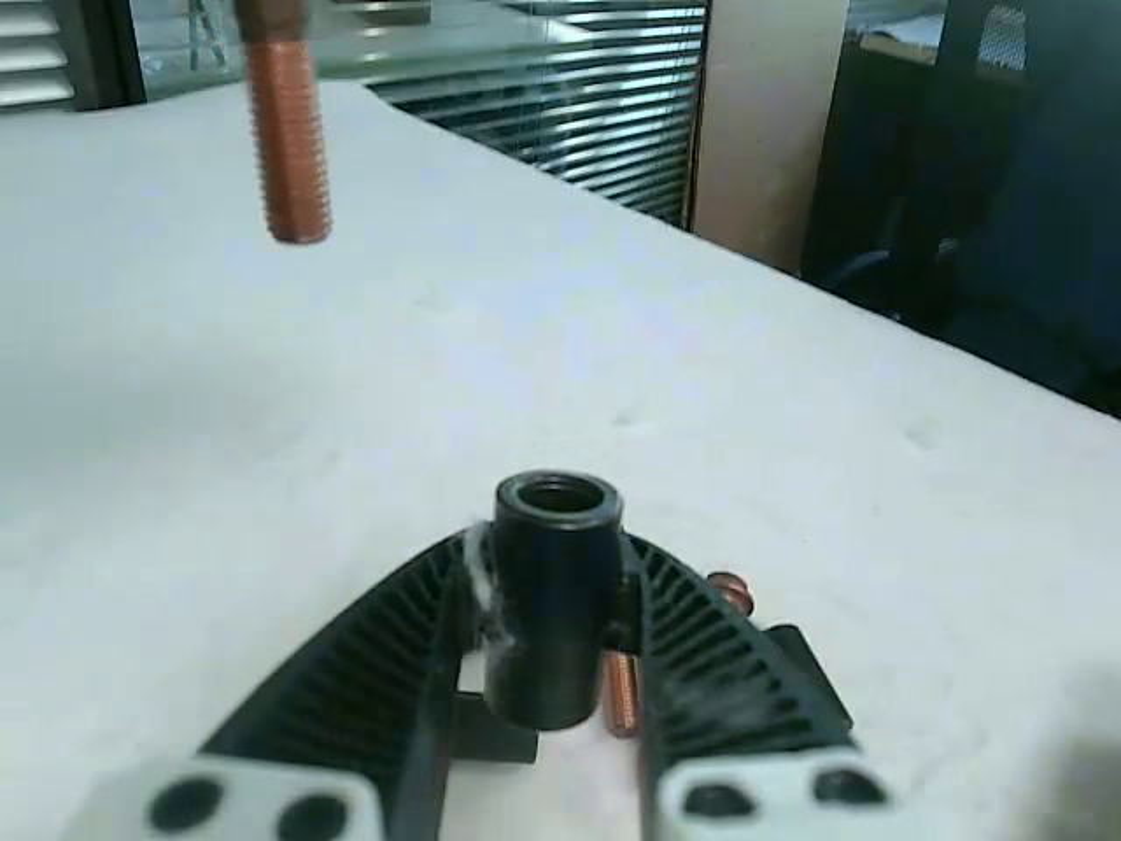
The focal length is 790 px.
(1) Tell me how wide the short black cylindrical sleeve @ (x=559, y=589) is.
Solution: 0.7 in
(2) What size is the short black cylindrical sleeve @ (x=559, y=589) along its longest edge?
Solution: 1.6 in
(3) Distance of the short black cylindrical sleeve @ (x=559, y=589) from the lens?
Solution: 4.6 in
